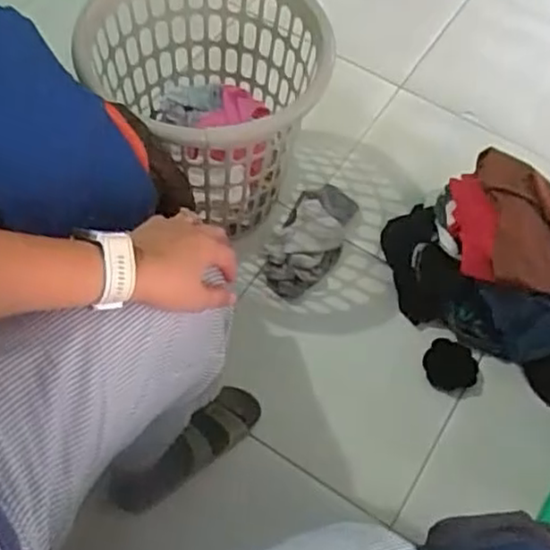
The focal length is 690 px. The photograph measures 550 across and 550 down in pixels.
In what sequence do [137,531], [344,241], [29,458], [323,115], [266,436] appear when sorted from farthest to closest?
[323,115], [344,241], [266,436], [137,531], [29,458]

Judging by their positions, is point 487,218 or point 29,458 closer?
point 29,458

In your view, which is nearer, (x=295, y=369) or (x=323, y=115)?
(x=295, y=369)

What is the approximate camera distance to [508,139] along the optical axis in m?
1.379

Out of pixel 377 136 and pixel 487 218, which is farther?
pixel 377 136

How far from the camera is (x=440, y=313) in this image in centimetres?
116.1

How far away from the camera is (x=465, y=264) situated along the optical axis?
1117mm

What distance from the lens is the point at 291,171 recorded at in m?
1.292

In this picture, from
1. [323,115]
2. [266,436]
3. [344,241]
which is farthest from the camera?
[323,115]

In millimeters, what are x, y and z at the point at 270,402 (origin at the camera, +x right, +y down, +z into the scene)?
(-8, 206, 1112)

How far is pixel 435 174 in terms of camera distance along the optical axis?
1315 millimetres

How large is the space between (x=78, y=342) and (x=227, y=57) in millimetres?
765

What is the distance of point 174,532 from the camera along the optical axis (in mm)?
994

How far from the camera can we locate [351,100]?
1420mm

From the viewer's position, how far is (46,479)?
53.7 cm

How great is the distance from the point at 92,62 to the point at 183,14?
183mm

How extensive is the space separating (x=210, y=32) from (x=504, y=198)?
21.93 inches

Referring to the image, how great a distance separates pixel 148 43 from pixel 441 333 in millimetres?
687

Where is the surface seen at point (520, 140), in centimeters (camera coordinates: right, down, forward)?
(48.7, -26.6, 137.6)

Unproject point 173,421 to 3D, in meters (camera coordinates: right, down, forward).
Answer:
(-0.130, 0.188, 0.882)

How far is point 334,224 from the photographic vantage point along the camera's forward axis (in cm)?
123.3

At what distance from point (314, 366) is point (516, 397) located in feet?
1.063

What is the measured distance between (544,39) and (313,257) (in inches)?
30.81
